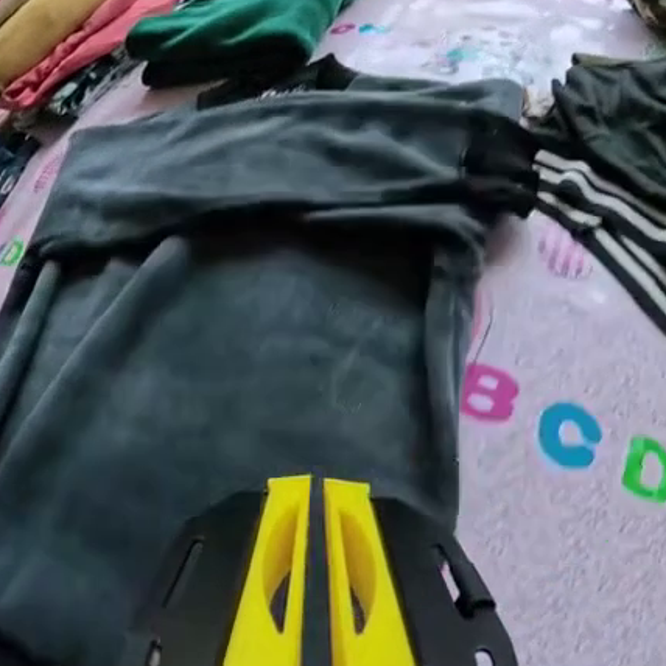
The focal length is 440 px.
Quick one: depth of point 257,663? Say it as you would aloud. Fifty-five millimetres
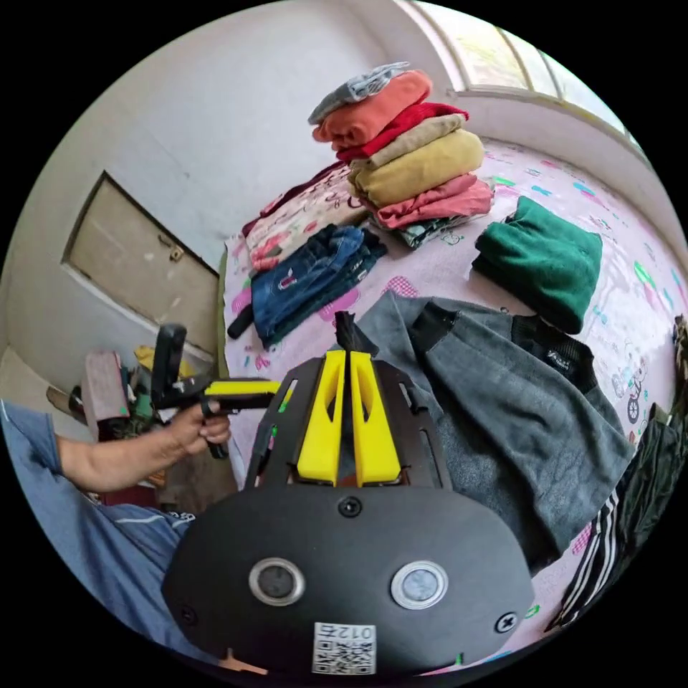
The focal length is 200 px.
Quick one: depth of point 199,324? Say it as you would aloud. One thousand nine hundred thirty-one millimetres
